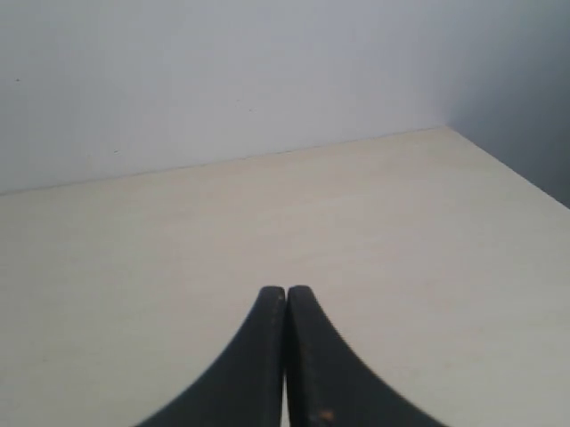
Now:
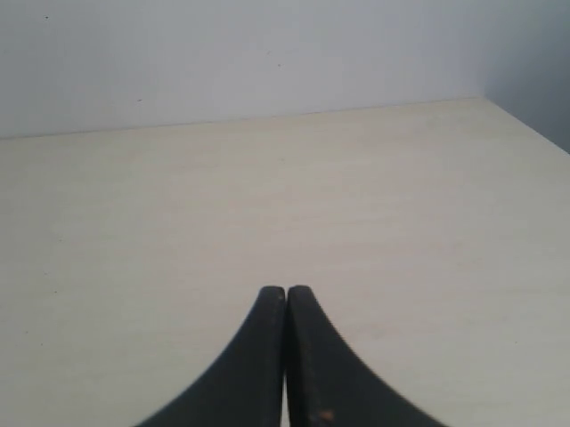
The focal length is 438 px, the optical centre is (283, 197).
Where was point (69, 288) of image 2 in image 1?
[59, 357]
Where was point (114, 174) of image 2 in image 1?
[96, 230]
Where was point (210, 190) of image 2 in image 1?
[193, 241]
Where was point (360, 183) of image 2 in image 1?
[337, 224]
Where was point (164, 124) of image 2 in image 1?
[143, 172]
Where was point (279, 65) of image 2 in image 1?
[252, 109]
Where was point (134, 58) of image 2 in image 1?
[110, 112]
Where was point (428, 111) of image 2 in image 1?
[398, 143]
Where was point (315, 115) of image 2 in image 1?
[291, 153]
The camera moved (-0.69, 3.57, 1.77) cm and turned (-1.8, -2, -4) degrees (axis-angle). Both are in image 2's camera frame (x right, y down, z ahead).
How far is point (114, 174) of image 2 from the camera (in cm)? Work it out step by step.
Match in image 1: (96, 230)
Lens distortion: small
With the camera's turn undone = (96, 230) rotated by (1.8, 2, 4) degrees = (113, 203)
Disparity in y = 203 - 174 = 29 px
Pixels from centre = 203 - 197 = 6 px
Depth = (focal length · move down - pixels from centre · move ahead) / disparity = (438 · 3.57 - 6 · 1.77) / 29 = (1563.66 - 10.62) / 29 = 1553.04 / 29 = 53.6 cm
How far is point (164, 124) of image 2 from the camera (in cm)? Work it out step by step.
Match in image 1: (143, 172)
Lens distortion: small
With the camera's turn undone = (143, 172) rotated by (1.8, 2, 4) degrees = (162, 149)
Disparity in y = 149 - 124 = 25 px
Pixels from centre = 149 - 197 = -48 px
Depth = (focal length · move down - pixels from centre · move ahead) / disparity = (438 · 3.57 - (-48) · 1.77) / 25 = (1563.66 - (-84.96)) / 25 = 1648.62 / 25 = 65.9 cm
